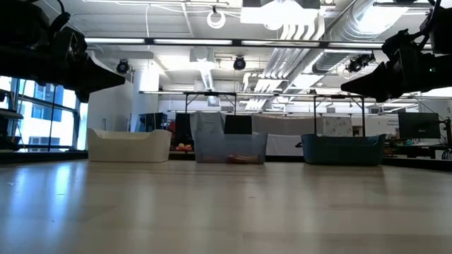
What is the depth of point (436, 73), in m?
0.389
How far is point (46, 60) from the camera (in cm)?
39.9
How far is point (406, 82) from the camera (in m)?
0.351
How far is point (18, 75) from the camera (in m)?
0.399
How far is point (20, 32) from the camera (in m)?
0.393
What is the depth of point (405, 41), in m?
0.396
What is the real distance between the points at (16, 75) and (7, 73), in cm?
1.3
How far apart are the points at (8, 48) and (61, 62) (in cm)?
12.3
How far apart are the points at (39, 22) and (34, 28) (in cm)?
1.8
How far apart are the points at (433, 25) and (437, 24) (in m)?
0.007
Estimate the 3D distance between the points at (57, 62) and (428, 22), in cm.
63.5
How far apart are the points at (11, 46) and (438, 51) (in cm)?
75.5
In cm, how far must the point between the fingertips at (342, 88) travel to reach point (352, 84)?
2.1
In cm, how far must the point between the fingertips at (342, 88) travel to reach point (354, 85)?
2.4
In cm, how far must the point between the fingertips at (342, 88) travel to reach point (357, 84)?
2.8
